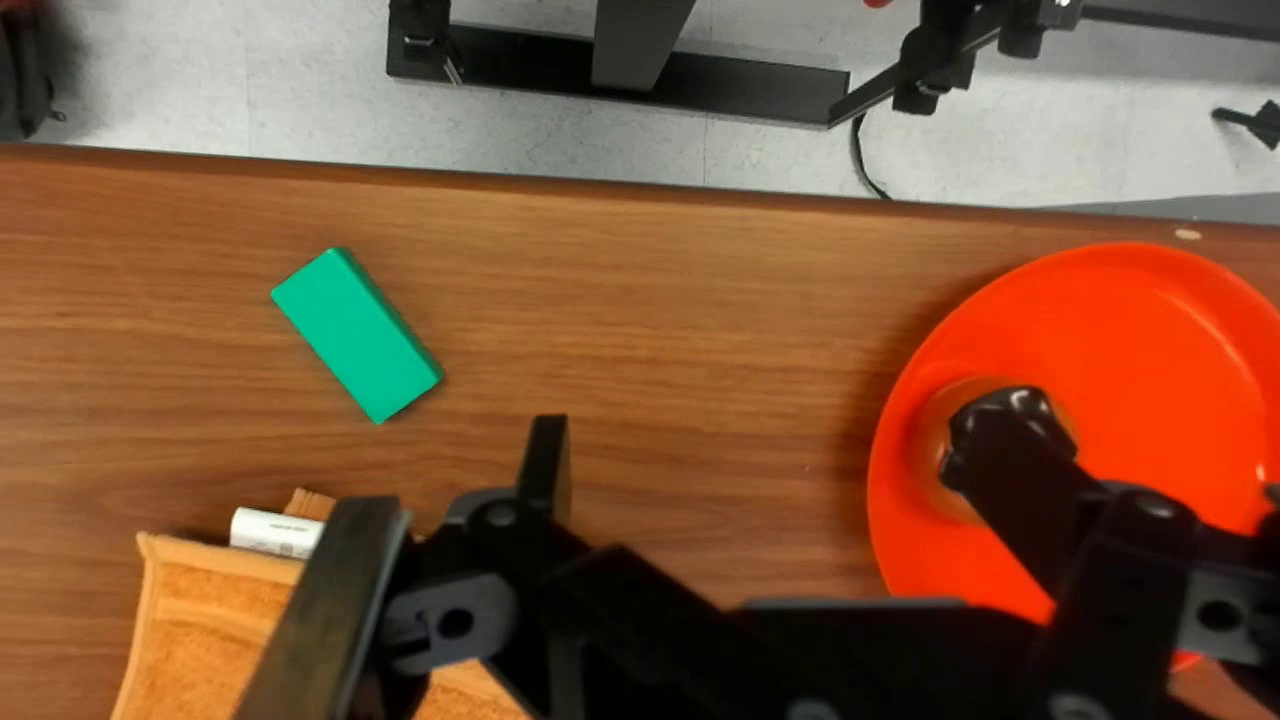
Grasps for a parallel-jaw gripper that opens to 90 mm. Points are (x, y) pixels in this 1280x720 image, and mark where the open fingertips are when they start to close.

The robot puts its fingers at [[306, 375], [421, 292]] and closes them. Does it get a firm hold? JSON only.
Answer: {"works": true}

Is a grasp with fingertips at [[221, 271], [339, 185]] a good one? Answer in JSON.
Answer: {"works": false, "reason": "misses"}

